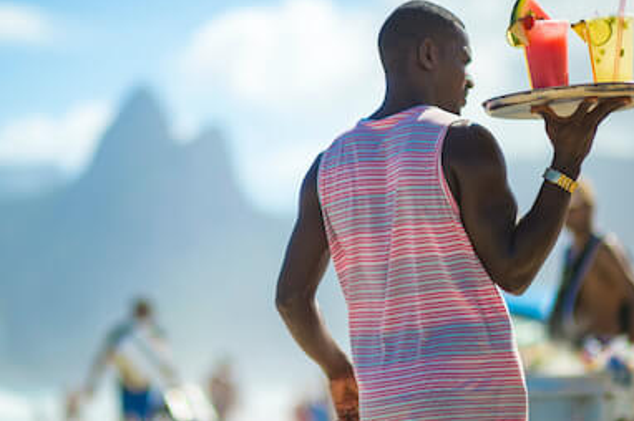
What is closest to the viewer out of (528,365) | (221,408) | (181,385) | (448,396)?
(448,396)

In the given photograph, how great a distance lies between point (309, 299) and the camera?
2791mm

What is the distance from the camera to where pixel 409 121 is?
101 inches

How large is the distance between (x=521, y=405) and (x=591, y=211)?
3.89m

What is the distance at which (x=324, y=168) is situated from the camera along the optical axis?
9.00ft

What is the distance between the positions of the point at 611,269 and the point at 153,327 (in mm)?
7072

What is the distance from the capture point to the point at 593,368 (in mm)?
5579

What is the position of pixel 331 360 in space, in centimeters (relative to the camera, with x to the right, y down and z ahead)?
(4, 38, 282)

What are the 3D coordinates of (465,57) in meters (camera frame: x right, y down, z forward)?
(0.36, -0.38, 2.74)

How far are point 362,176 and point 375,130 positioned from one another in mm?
121

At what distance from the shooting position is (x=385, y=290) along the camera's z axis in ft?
8.29

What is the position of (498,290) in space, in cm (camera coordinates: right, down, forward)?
(40, 18, 246)

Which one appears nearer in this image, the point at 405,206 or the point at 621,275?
the point at 405,206

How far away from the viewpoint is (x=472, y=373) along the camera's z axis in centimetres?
242

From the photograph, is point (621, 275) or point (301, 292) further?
point (621, 275)

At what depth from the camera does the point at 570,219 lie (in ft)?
20.4

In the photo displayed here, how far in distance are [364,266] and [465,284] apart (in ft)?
0.87

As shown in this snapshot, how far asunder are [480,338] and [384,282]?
0.26m

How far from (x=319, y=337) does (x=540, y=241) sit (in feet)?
2.25

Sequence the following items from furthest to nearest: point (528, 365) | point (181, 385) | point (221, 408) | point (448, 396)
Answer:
point (221, 408)
point (181, 385)
point (528, 365)
point (448, 396)

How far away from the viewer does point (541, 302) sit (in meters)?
9.50

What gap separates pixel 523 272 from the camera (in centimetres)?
238

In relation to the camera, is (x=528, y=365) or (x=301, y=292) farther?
(x=528, y=365)
